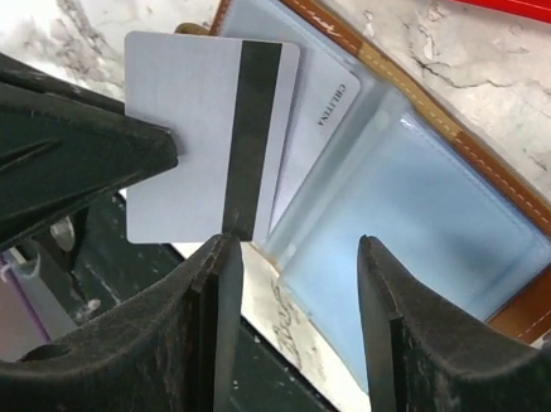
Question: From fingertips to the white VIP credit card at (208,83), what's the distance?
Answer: Approximately 6.4 cm.

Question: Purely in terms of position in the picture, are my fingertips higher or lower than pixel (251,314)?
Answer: Higher.

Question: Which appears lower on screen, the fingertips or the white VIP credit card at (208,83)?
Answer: The fingertips.

